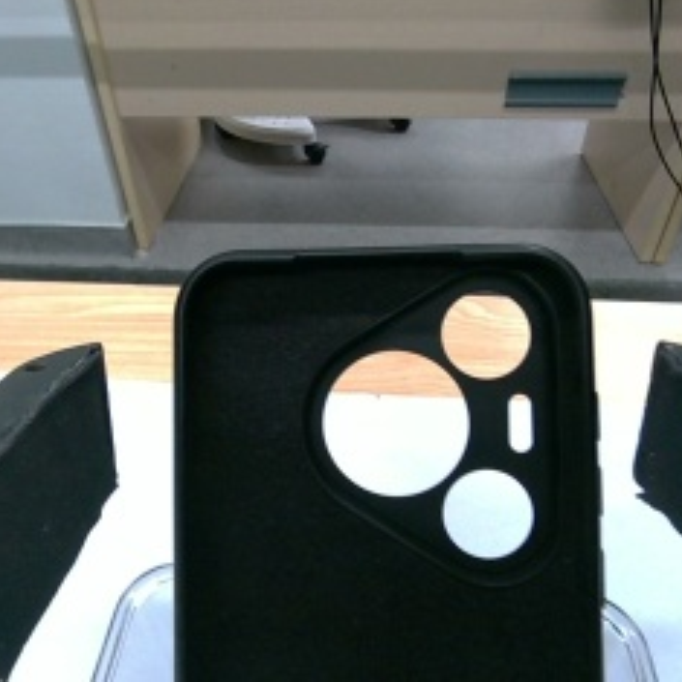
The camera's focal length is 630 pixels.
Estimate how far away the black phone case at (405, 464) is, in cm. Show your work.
True span ≈ 7.8 cm
Opposite edges: (178, 464), (596, 464)
Span in the image = 596 - 178 = 418 px
Distance = focal length × true span / span in the image = 630 × 7.8 / 418 = 11.8 cm
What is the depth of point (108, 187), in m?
1.392
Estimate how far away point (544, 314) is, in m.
0.119
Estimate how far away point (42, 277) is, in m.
1.446
